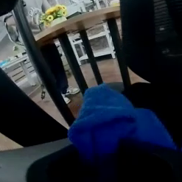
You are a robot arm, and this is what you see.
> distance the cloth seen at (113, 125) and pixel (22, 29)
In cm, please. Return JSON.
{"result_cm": 46.1}
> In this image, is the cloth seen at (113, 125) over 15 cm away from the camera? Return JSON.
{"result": false}
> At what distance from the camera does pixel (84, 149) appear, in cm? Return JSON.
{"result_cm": 8.2}
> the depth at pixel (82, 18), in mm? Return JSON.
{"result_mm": 418}
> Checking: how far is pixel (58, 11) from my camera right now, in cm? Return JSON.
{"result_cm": 58.4}
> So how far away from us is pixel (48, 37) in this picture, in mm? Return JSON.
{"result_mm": 584}
